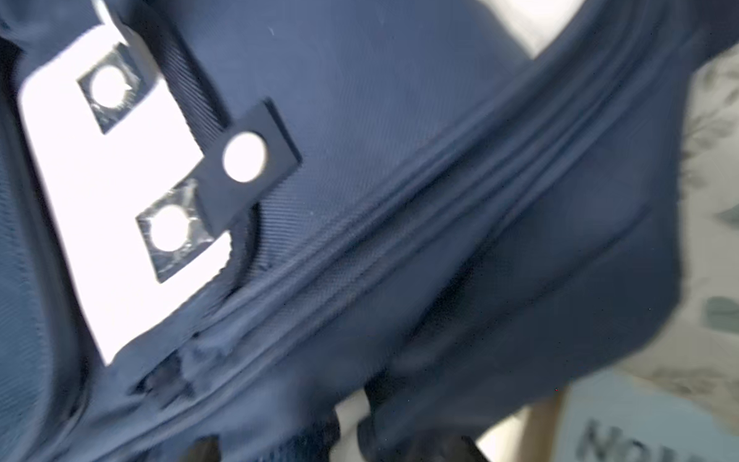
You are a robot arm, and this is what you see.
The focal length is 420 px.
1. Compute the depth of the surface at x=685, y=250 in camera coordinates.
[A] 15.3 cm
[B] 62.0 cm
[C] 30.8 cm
[A]
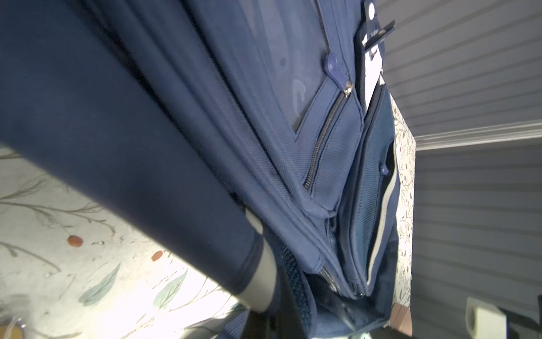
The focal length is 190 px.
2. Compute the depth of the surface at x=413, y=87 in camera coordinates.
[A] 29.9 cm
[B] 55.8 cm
[B]
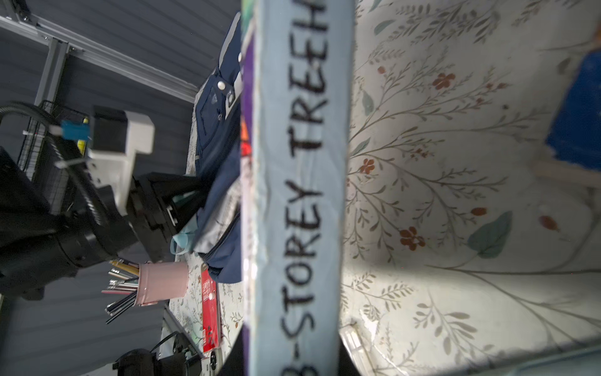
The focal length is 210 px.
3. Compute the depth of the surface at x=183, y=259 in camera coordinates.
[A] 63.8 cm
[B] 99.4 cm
[A]
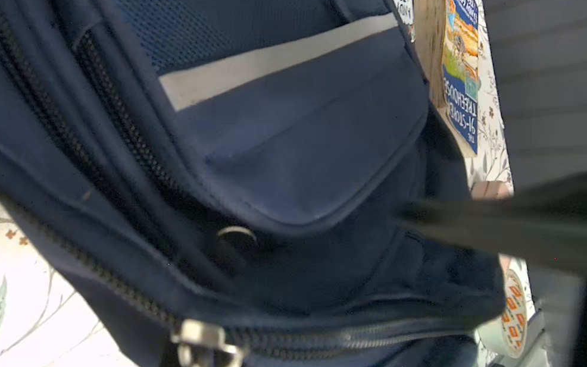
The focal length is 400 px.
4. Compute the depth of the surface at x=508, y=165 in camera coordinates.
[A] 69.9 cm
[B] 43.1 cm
[A]
